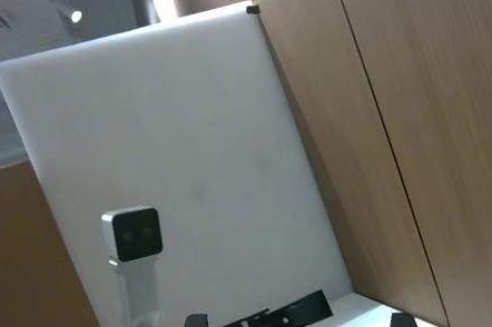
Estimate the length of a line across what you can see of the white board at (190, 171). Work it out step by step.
Physical size ≈ 53.1 cm
Endpoints: (56, 219), (299, 134)
Apparent size = √((299 − 56)² + (219 − 134)²) = 257 px
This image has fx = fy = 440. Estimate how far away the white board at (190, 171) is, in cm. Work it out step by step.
Distance from the camera = focal length × physical size / apparent size = 440 × 53.1 / 257 = 90.9 cm
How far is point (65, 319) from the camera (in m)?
0.85
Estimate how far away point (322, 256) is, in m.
1.01
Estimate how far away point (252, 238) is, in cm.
95.9
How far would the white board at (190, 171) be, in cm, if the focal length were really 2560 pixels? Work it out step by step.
Distance from the camera = focal length × physical size / apparent size = 2560 × 53.1 / 257 = 528.9 cm
